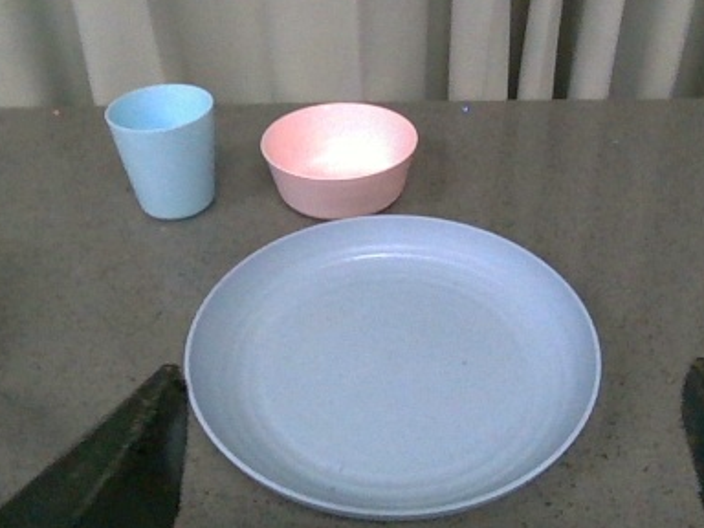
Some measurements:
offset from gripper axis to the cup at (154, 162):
left: 163 mm; down: 154 mm
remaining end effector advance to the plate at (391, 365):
240 mm
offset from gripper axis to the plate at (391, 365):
right: 2 mm; down: 210 mm
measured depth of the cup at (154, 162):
514 mm
